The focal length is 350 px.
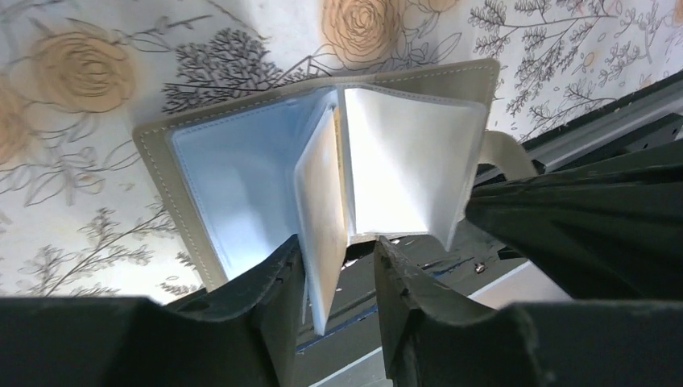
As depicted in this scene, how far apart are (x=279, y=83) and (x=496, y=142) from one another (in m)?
0.103

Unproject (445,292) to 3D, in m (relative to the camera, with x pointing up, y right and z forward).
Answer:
(-0.023, 0.025, 0.085)

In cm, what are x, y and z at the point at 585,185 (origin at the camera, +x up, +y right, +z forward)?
(0.4, 7.7, 11.0)

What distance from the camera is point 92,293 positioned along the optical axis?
0.158m

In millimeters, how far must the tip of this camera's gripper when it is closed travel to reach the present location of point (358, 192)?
29

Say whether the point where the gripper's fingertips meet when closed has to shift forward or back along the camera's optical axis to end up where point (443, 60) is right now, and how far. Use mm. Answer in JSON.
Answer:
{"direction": "forward", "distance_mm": 26}

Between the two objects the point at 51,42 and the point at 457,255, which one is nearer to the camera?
the point at 51,42

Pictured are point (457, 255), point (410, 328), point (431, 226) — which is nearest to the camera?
point (410, 328)

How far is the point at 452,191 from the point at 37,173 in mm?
164

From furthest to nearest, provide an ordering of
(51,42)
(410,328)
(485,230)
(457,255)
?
1. (457,255)
2. (485,230)
3. (51,42)
4. (410,328)

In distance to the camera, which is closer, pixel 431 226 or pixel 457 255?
pixel 431 226

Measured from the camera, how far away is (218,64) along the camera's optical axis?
0.428ft

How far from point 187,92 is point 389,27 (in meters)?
0.090

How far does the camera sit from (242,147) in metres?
0.140

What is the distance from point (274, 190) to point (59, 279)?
10.0 cm

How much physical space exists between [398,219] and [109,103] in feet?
0.424

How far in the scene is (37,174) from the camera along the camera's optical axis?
12.4 centimetres

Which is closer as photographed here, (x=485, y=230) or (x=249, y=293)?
(x=249, y=293)

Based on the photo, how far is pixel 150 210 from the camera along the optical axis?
15.0 centimetres

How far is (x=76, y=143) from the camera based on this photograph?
4.88 inches

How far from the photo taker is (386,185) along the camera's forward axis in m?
0.163

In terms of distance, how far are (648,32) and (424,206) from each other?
22.2cm

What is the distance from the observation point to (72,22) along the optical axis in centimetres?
10.6

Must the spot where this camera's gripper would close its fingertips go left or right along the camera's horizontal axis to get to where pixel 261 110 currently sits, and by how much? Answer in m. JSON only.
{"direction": "left", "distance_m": 0.031}

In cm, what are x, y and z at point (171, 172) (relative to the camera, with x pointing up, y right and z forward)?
(1.0, -7.1, 14.4)

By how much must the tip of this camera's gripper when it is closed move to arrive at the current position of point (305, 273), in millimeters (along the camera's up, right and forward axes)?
(-10, -12, -17)

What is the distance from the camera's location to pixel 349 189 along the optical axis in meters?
0.165
